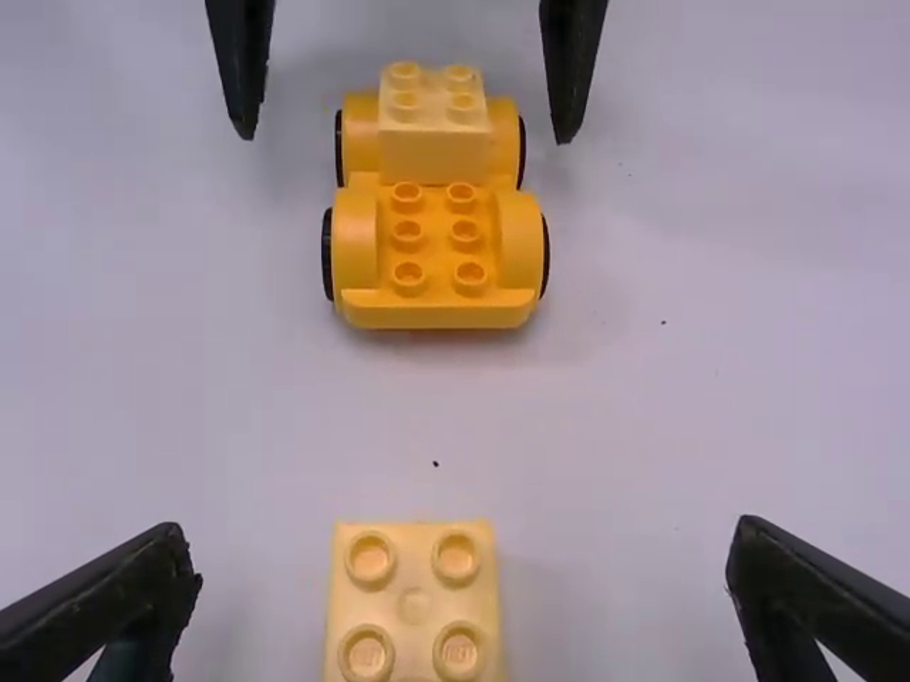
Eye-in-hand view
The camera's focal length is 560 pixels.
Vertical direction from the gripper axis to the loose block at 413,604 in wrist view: Down
